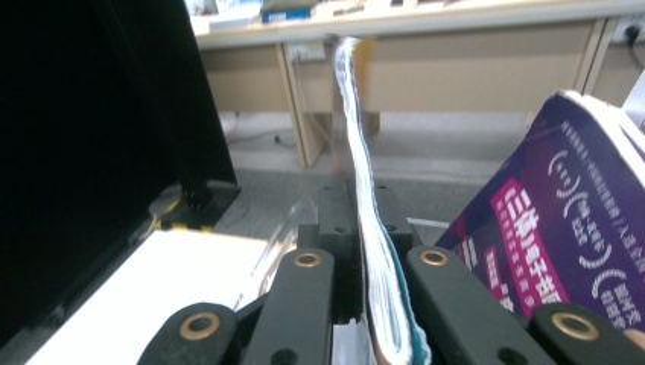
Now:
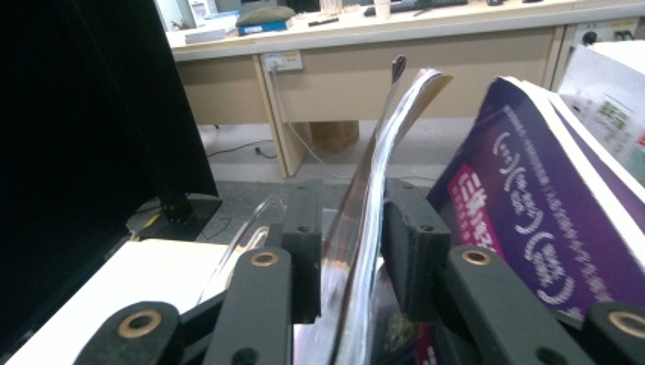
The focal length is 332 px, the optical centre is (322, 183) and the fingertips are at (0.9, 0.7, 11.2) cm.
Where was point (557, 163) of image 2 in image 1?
[628, 193]
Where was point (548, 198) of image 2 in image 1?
[619, 232]
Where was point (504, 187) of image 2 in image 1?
[562, 212]
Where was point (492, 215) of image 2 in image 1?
[546, 240]
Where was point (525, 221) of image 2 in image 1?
[591, 254]
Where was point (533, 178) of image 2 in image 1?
[598, 207]
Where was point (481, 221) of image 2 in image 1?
[533, 244]
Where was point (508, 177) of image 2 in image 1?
[568, 201]
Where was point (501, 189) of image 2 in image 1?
[558, 214]
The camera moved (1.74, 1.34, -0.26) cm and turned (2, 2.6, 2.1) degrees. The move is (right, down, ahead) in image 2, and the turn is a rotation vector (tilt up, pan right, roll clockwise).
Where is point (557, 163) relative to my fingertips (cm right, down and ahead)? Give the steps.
Same point in image 1: (628, 193)
Lens distortion: small
Without the rotation = (628, 193) rotated by (-2, -2.6, -2.1) degrees = (602, 193)
Disparity in x = 602 - 557 = 45 px
Pixels from centre = 602 - 322 = 280 px
Depth = (focal length * move right - pixels from centre * move ahead) / disparity = (332 * 1.74 - 280 * (-0.26)) / 45 = (577.68 - (-72.8)) / 45 = 650.48 / 45 = 14.5 cm
Right of the camera = (x - centre x) * depth / focal length = (557 - 322) * 14.5 / 332 = 10.3 cm
Down from the camera = (y - centre y) * depth / focal length = (163 - 183) * 14.5 / 332 = -0.9 cm
Offset = (right, down, depth) - fingertips = (10.3, -0.9, 14.5) - (0.9, 0.7, 11.2) = (9.4, -1.6, 3.3) cm
Between the fingers? no
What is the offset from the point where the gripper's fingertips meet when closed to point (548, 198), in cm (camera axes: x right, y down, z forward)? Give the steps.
Same point in image 1: (619, 232)
Lens distortion: small
Without the rotation = (619, 232) rotated by (-2, -2.6, -2.1) degrees = (596, 231)
Disparity in x = 596 - 548 = 48 px
Pixels from centre = 596 - 322 = 274 px
Depth = (focal length * move right - pixels from centre * move ahead) / disparity = (332 * 1.74 - 274 * (-0.26)) / 48 = (577.68 - (-71.24)) / 48 = 648.92 / 48 = 13.5 cm
Right of the camera = (x - centre x) * depth / focal length = (548 - 322) * 13.5 / 332 = 9.2 cm
Down from the camera = (y - centre y) * depth / focal length = (198 - 183) * 13.5 / 332 = 0.6 cm
Offset = (right, down, depth) - fingertips = (9.2, 0.6, 13.5) - (0.9, 0.7, 11.2) = (8.3, -0.1, 2.3) cm
Between the fingers? no
